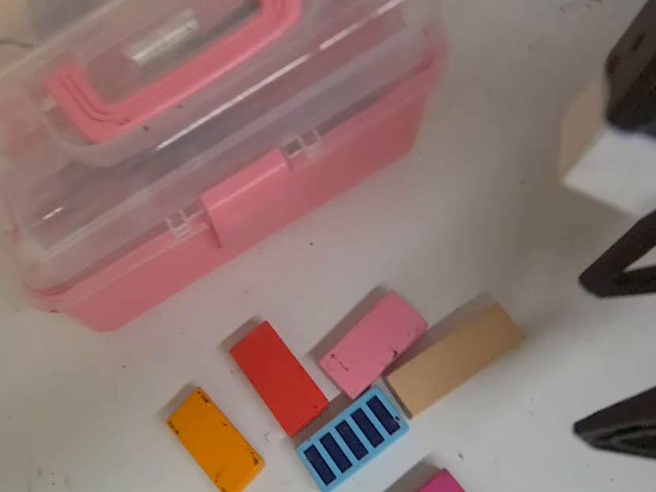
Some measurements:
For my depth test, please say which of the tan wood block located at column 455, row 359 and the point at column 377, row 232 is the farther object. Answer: the point at column 377, row 232
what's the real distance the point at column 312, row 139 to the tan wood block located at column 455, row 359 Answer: 136 millimeters
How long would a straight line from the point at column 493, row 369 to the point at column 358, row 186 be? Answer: 135 millimeters
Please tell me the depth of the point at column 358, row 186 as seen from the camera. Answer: 367 millimeters
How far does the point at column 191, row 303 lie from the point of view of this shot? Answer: 335 millimeters
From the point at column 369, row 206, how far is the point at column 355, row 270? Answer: 42 millimeters
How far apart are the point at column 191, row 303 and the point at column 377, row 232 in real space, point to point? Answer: 126 millimeters
